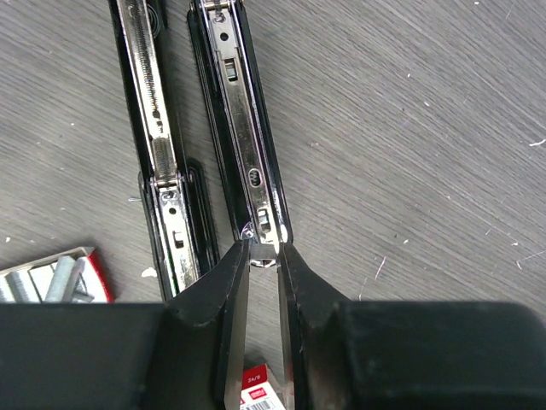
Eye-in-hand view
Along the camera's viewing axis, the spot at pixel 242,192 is 17.7 centimetres out.
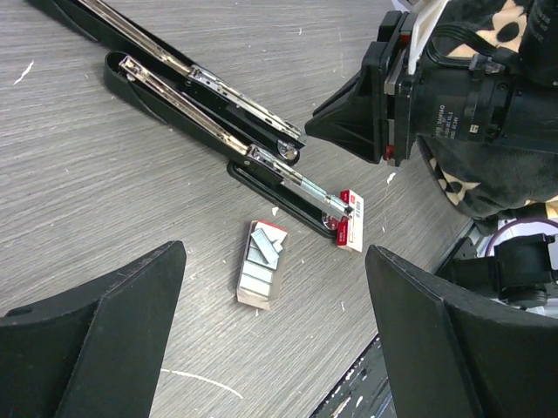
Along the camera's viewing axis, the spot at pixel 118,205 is 27.0 centimetres out.
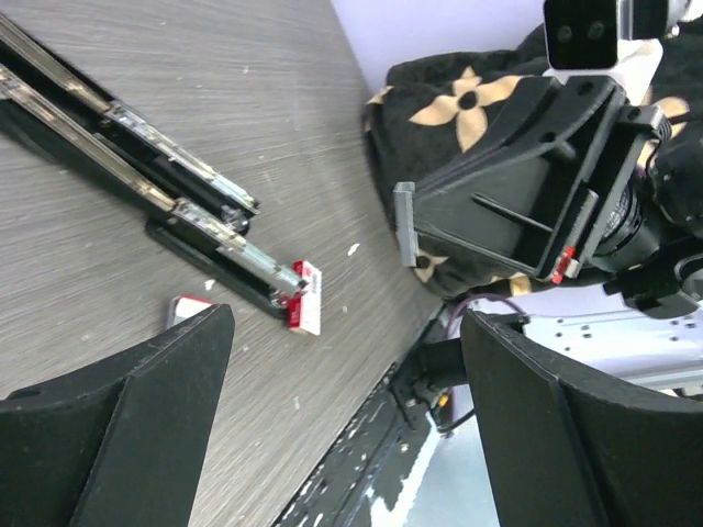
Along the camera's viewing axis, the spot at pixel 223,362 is 14.0 centimetres out.
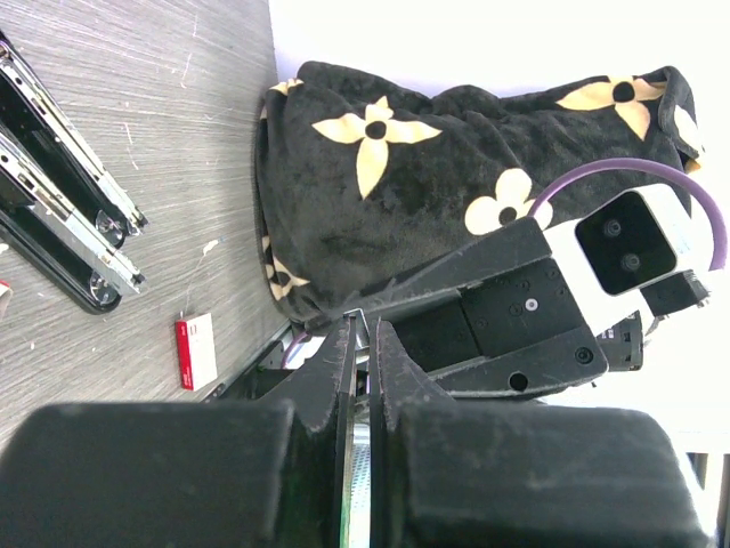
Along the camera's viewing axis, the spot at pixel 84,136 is 32.9 centimetres out.
